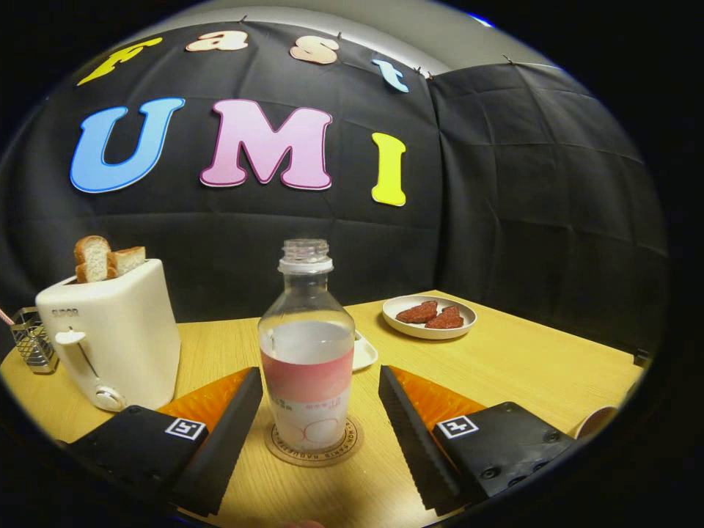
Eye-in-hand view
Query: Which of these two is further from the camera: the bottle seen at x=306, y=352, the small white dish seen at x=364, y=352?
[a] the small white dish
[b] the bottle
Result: a
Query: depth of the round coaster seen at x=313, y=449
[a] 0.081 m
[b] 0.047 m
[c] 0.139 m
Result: c
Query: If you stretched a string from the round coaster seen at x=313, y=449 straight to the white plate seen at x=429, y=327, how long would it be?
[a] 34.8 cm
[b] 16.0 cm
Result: a
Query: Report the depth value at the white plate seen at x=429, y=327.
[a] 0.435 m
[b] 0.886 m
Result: a
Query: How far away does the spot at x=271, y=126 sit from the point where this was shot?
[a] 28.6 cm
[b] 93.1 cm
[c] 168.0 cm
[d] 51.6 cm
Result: d
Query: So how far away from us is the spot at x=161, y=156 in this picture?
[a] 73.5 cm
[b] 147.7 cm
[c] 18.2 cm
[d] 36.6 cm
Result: d
